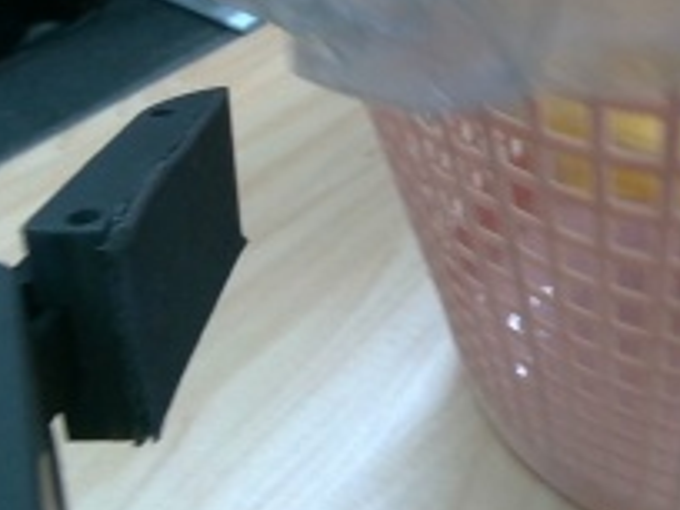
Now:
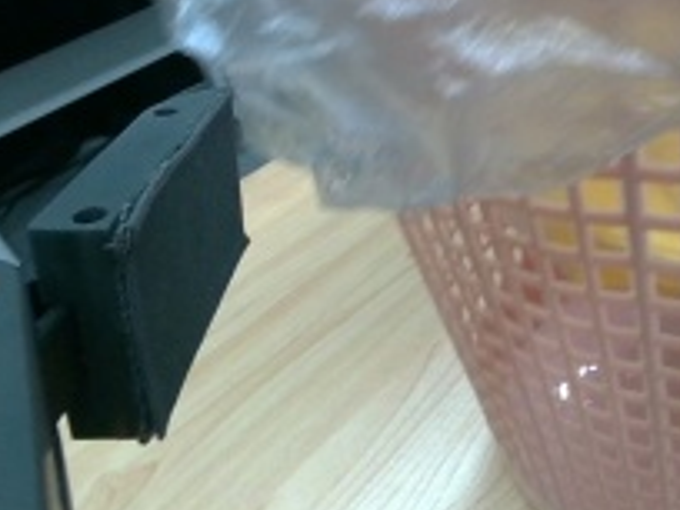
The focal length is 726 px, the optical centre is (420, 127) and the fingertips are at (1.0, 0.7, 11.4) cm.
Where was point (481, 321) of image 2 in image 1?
[454, 227]
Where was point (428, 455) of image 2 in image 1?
[376, 369]
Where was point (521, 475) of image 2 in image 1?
[483, 392]
